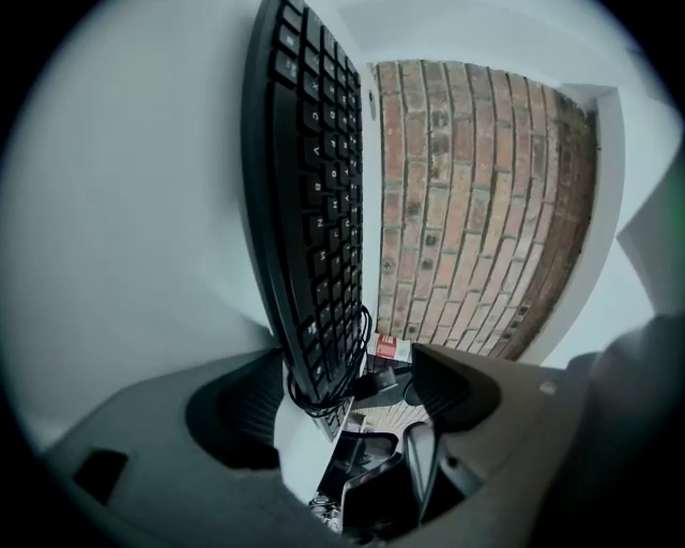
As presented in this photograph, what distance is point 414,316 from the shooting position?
603 mm

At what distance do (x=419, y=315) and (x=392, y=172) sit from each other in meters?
0.51

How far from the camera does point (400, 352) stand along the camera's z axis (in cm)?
42.0

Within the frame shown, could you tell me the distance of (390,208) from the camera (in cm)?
45.0

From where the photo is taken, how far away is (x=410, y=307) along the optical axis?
1.939 ft

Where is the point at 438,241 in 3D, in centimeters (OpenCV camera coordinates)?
(28.0, -9.6, 44.7)

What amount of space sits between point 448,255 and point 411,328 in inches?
13.59

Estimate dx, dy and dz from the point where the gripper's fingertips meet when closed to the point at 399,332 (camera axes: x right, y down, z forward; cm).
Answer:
(22.9, 21.0, 55.9)

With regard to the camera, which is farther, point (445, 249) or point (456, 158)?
point (445, 249)

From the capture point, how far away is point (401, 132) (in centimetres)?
33.9

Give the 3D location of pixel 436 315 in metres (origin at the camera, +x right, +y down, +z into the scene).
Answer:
(0.350, 0.165, 0.569)

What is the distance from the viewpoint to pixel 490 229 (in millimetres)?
373

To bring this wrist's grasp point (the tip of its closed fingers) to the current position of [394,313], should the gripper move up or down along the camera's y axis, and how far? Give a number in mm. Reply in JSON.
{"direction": "down", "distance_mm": 110}

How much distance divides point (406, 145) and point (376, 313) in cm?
58.1

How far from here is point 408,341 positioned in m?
0.44

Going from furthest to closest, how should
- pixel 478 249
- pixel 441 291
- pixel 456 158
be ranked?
pixel 441 291 → pixel 478 249 → pixel 456 158

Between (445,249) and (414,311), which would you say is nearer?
(445,249)

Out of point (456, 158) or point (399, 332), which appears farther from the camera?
point (399, 332)

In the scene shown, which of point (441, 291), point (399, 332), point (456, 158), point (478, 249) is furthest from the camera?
point (399, 332)

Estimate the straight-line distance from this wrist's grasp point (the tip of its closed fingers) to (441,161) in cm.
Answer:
48.8

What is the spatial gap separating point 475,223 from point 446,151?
0.709 feet

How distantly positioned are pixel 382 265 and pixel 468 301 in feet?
1.13

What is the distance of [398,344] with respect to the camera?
1.417 feet

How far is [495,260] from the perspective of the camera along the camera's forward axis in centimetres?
40.5

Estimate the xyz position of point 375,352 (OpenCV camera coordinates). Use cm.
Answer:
(8.5, 23.5, 44.2)

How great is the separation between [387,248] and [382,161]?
26.6 cm
